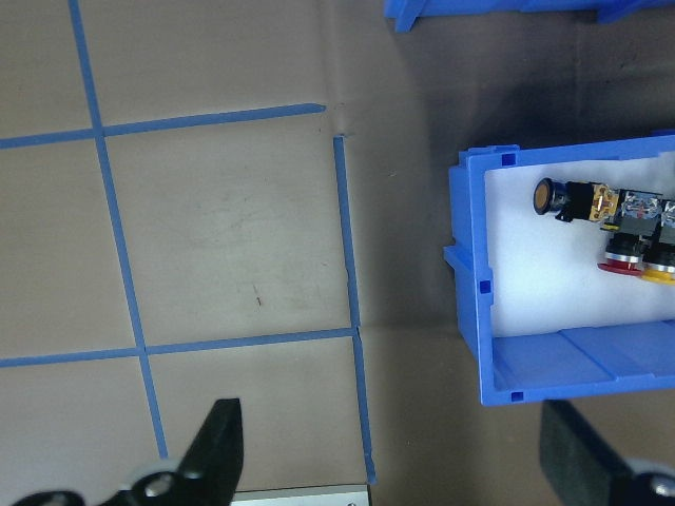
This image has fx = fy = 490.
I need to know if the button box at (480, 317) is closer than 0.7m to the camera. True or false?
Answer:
true
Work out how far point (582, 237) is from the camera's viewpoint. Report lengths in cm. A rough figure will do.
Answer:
I'd estimate 48cm.
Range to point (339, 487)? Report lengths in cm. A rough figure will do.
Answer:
58cm.
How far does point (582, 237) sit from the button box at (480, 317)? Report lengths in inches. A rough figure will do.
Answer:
Close to 7in.
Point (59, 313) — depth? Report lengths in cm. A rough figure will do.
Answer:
Roughly 54cm from the viewpoint.
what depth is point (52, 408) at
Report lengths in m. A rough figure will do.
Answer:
It's about 0.56m away.
